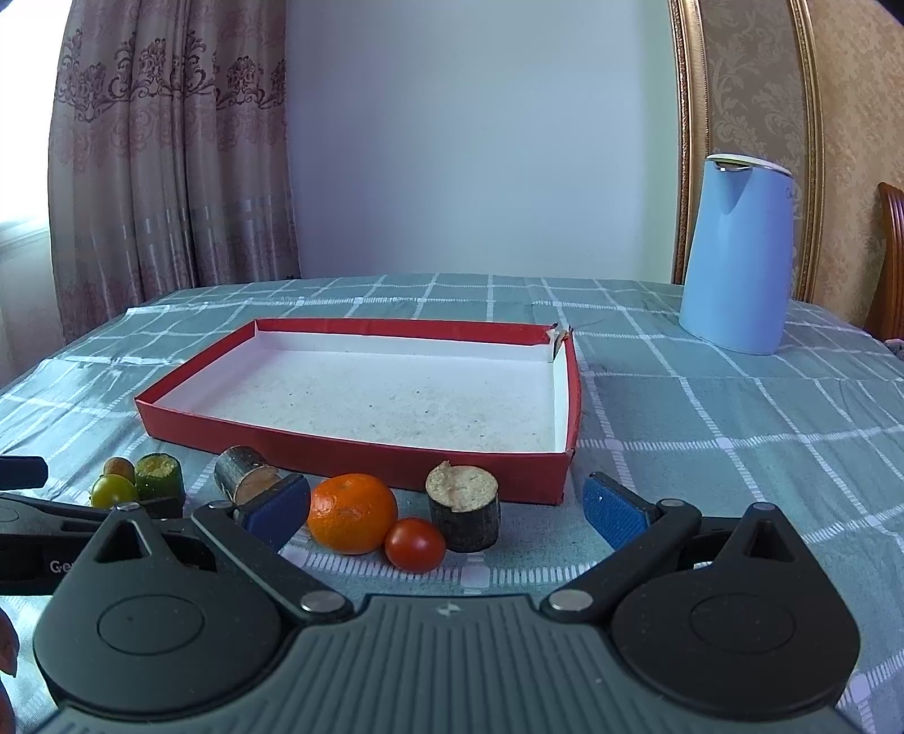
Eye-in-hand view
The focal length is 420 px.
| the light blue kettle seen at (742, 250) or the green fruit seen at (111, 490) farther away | light blue kettle |
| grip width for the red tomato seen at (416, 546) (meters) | 0.03 |
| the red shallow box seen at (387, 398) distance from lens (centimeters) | 33 |
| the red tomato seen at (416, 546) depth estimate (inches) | 7 |
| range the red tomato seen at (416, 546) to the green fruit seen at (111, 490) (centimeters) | 18 |
